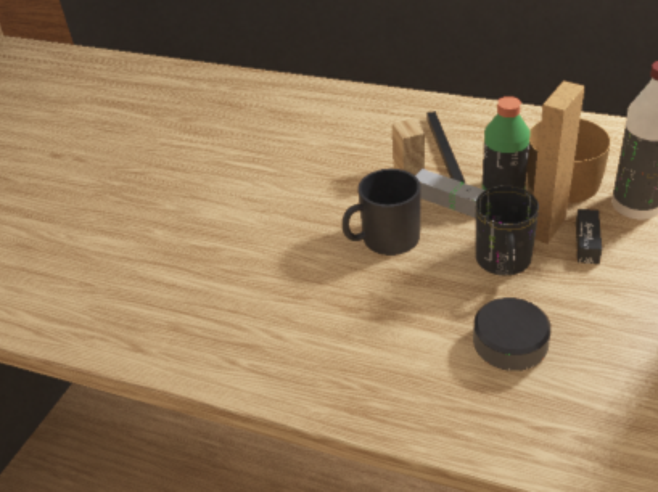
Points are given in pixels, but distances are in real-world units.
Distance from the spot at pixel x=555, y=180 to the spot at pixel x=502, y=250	0.107 metres
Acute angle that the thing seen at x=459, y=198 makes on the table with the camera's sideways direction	36°
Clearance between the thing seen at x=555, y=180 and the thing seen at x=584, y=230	0.015 metres
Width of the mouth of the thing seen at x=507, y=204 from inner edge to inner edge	0.073 metres
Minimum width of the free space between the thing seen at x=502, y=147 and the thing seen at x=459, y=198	0.016 metres
